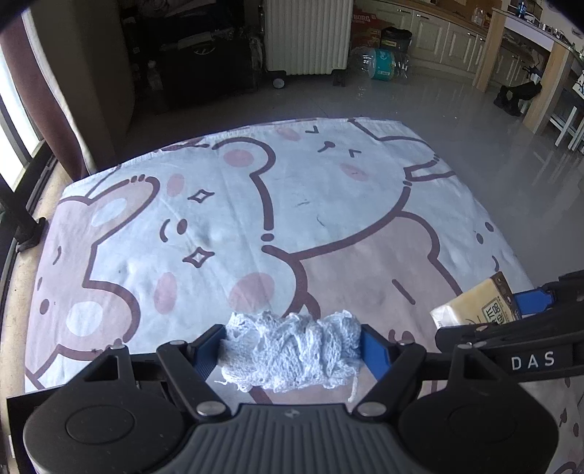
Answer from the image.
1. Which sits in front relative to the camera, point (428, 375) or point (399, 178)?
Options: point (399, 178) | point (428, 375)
point (428, 375)
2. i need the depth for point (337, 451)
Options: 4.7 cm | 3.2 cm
4.7 cm
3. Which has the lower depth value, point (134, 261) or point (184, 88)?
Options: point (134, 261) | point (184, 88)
point (134, 261)
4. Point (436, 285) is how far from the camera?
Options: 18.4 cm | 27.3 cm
27.3 cm
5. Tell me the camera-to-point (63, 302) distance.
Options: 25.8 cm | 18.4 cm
25.8 cm
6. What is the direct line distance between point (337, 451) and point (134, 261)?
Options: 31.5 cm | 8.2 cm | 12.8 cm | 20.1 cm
31.5 cm
